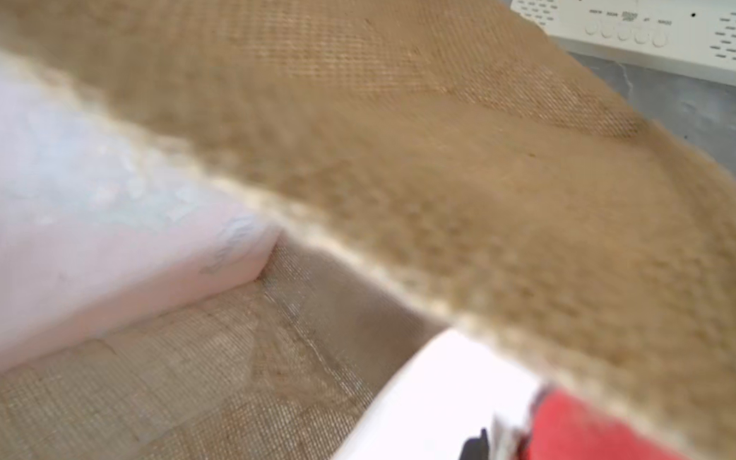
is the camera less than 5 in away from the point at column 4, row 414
No
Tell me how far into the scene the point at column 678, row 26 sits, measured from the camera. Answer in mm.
Approximately 214 mm
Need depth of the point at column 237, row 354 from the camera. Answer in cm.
Approximately 29.4 cm
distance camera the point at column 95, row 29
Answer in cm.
Approximately 6.6 cm
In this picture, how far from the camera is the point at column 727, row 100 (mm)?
Approximately 210 mm
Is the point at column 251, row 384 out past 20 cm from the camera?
Yes
